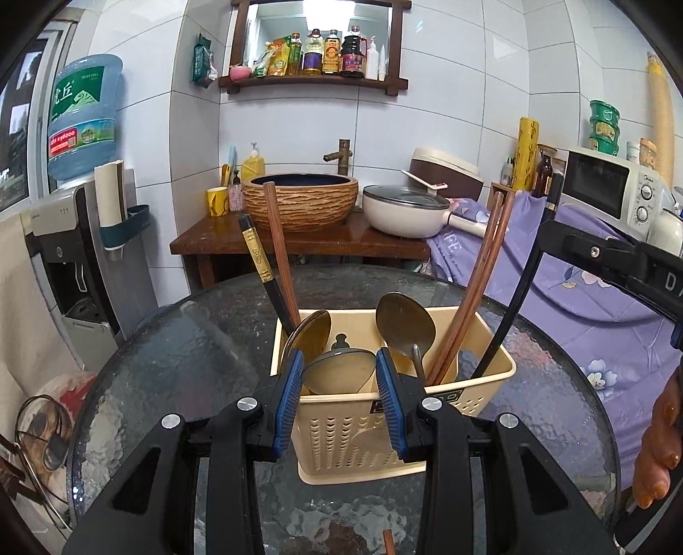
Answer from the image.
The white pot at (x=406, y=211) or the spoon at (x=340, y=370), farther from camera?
The white pot.
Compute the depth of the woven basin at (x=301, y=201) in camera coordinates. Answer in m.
0.68 metres.
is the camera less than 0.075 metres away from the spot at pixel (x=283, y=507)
No.
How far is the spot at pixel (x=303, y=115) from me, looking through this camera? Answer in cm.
91 centimetres.
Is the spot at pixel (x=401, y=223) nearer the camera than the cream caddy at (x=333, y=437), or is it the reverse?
The cream caddy at (x=333, y=437).
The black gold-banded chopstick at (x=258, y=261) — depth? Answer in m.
0.15 metres.
